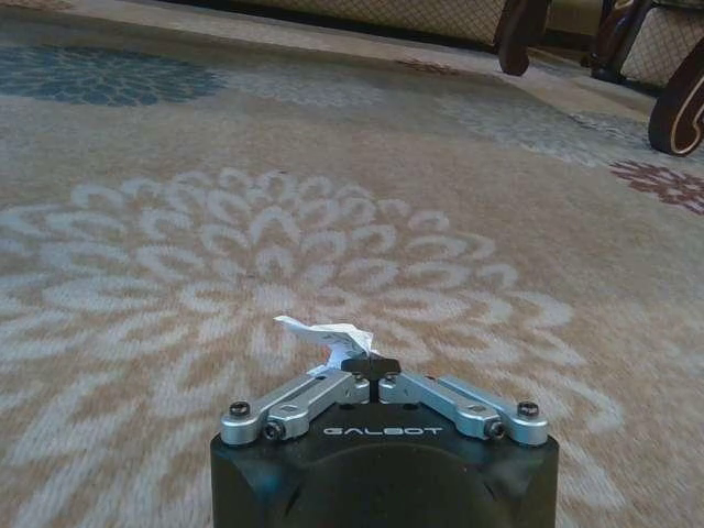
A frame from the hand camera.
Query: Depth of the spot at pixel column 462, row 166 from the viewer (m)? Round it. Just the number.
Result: 0.58
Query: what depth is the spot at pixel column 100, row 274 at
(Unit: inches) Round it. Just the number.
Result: 12
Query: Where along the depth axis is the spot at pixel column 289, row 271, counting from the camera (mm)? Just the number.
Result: 328
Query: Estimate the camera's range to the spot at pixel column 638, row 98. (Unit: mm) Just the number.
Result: 1377
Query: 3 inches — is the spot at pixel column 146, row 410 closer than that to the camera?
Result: No.
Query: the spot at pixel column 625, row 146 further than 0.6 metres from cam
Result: Yes.
